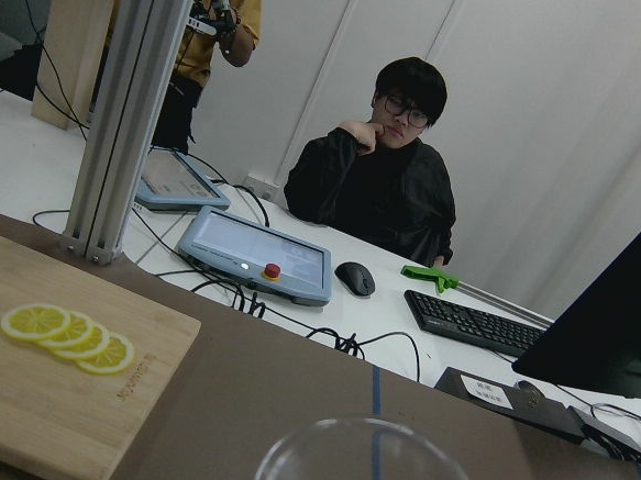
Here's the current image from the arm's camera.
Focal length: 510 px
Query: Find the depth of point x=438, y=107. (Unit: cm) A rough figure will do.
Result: 142
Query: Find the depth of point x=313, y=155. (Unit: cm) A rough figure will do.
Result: 137
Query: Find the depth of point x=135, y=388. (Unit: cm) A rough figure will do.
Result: 47
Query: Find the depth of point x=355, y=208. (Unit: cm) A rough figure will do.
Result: 143
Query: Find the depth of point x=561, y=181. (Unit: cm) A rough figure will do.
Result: 253
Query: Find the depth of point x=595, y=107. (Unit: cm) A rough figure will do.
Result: 239
